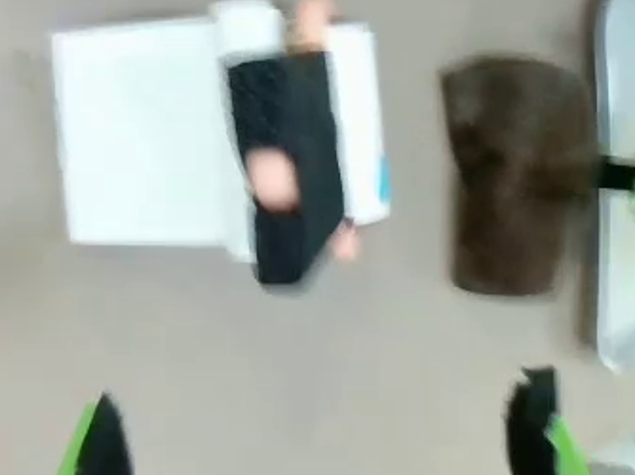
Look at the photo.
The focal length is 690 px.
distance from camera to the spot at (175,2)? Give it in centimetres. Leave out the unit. 34.1
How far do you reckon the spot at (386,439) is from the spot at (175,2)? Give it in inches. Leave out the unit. 12.9
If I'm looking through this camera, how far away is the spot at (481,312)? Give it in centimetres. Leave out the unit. 51.8
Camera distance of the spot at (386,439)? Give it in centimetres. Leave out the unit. 48.2
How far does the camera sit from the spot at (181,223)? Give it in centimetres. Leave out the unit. 31.0
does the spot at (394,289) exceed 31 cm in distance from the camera Yes.
